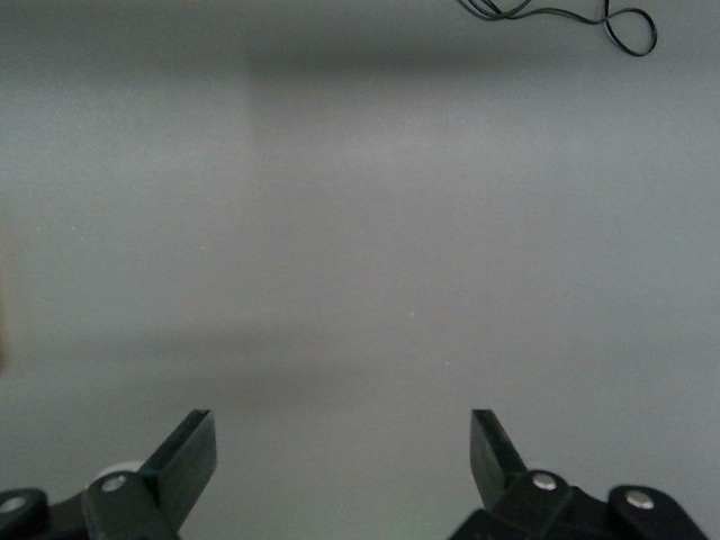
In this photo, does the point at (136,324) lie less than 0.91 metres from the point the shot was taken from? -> yes
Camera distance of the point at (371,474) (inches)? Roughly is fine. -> The camera is 25 inches from the point at (371,474).
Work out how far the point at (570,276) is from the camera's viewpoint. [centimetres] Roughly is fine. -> The depth is 60 centimetres.
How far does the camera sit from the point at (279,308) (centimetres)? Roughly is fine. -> About 59 centimetres.
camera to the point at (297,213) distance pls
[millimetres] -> It's roughly 569 millimetres from the lens.
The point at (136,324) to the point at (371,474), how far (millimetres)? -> Close to 392 millimetres.
